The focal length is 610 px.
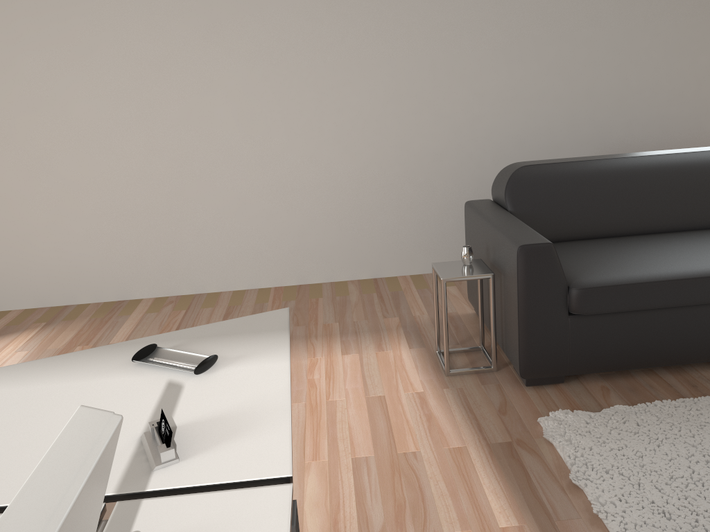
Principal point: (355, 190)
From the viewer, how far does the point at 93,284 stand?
13.3 feet

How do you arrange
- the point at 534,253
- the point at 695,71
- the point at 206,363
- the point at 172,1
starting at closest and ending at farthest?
the point at 206,363 → the point at 534,253 → the point at 172,1 → the point at 695,71

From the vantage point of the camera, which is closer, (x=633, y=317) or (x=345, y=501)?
(x=345, y=501)

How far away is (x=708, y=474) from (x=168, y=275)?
3189 mm

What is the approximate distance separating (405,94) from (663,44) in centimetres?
172

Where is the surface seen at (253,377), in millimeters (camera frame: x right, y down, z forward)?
(-240, 443, 1442)

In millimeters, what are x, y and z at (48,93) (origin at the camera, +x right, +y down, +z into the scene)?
(-1906, -607, 3799)

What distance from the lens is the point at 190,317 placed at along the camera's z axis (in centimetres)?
369

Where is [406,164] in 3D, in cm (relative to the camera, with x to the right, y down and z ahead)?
(34, -17, 403)

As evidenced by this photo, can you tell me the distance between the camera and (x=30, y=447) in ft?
4.01

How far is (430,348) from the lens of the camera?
120 inches

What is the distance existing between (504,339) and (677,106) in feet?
7.62

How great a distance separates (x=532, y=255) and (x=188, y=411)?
1.60 m

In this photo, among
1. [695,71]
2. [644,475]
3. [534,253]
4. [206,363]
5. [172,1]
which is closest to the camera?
[206,363]

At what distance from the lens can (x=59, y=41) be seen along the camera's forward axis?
3746 millimetres

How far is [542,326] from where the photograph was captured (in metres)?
2.54

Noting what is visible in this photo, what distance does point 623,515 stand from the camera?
1.83m

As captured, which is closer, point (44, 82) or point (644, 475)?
point (644, 475)

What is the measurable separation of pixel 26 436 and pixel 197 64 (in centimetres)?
289

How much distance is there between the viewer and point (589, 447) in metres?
2.15

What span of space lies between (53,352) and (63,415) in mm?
2270

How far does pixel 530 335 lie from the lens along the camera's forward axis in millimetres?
2545

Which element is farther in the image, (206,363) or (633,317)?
(633,317)
